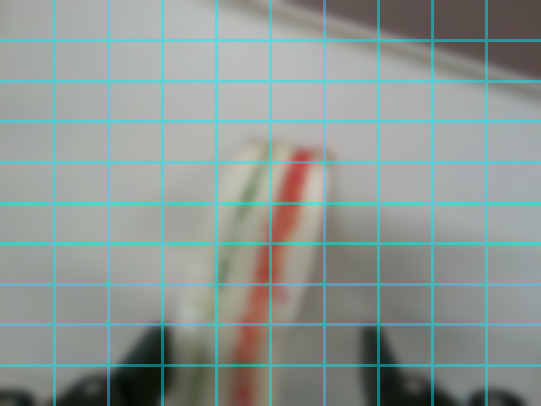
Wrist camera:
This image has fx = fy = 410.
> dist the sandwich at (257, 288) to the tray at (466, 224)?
12.7 cm.
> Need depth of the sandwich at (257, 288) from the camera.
17.1 cm.
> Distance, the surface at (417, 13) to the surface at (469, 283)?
15.0 cm.
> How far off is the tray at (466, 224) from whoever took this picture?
22.1 cm.
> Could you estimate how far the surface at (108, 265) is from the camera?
24.7 cm.
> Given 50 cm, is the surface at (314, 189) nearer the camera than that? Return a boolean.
True
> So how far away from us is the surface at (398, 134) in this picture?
21.7 cm.
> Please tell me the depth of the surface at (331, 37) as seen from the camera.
21.3 cm.
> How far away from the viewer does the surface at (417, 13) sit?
20.7 cm.
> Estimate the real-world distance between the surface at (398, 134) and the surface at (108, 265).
18.3 cm.
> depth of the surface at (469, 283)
22.6 cm.
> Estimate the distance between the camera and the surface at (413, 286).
23.0 cm.
